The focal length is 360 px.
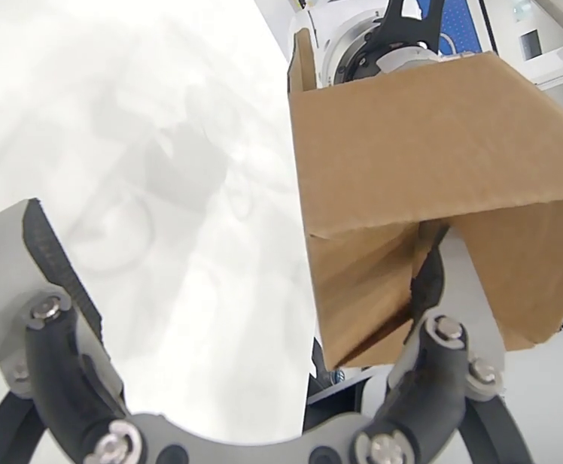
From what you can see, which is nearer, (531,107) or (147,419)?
(147,419)

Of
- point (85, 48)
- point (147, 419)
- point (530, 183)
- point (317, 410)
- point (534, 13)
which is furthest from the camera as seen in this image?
point (534, 13)

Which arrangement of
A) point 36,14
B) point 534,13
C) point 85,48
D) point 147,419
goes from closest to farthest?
point 147,419 < point 36,14 < point 85,48 < point 534,13

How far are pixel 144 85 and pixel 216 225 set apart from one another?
15.6cm

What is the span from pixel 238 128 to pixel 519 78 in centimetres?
37.5

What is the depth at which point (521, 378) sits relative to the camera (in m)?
0.47

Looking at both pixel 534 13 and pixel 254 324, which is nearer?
pixel 254 324

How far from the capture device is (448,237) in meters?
0.11

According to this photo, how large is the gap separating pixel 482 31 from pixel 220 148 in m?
3.08

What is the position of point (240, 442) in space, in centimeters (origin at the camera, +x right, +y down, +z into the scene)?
(-3.8, 19.4, 33.7)

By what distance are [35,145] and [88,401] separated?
0.739 feet

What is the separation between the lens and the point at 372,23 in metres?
0.23

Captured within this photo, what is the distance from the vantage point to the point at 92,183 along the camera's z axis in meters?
0.26

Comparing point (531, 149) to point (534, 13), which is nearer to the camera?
point (531, 149)

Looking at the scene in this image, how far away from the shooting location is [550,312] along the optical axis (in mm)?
124

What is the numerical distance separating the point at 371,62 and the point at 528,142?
0.498 ft

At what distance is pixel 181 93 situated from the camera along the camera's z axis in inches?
14.60

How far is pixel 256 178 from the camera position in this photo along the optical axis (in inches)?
18.63

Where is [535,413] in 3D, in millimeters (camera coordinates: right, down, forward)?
(295, 210, 435)

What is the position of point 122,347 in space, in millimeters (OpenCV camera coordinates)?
(-113, 83, 251)

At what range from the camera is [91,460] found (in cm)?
5.4

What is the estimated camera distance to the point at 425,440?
6.5 cm

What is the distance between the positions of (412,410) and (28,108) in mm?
275
